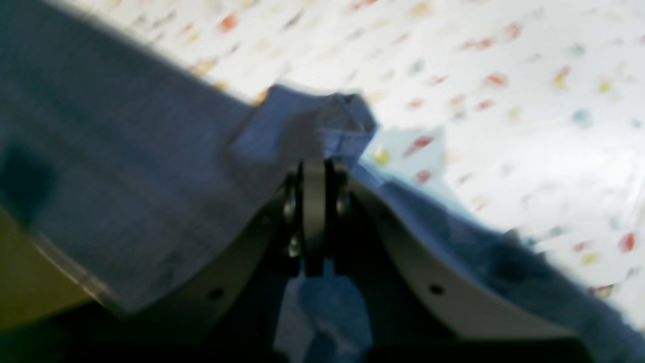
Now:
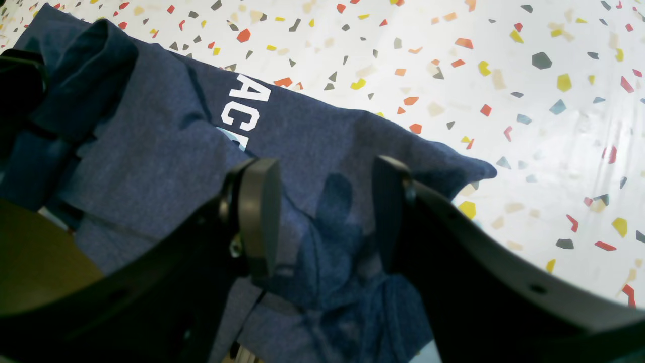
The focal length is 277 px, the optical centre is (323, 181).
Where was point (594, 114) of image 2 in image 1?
[625, 194]
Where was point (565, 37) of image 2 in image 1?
[619, 94]
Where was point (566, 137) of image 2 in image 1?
[587, 216]
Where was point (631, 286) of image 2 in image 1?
out of view
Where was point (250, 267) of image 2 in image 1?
on the gripper
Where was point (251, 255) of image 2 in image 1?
on the gripper
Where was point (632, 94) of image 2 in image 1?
out of view
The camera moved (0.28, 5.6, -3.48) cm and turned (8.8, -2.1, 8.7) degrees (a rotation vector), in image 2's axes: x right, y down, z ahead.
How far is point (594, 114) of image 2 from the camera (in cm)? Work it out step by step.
Same point in image 1: (625, 194)
Lens distortion: small
Corrected for the turn = (625, 194) rotated by (-8.8, 2.1, -8.7) degrees = (652, 189)
Parallax in y = 189 - 114 = 75 px
Pixels from centre = 189 - 181 = 8 px
Depth = (focal length * move down - pixels from centre * move ahead) / parallax = (277 * 5.6 - 8 * (-3.48)) / 75 = (1551.2 - (-27.84)) / 75 = 1579.04 / 75 = 21.1 cm
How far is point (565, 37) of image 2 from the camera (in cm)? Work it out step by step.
Same point in image 1: (619, 94)
Lens distortion: too large to triangulate
Estimated depth: about 22.1 cm
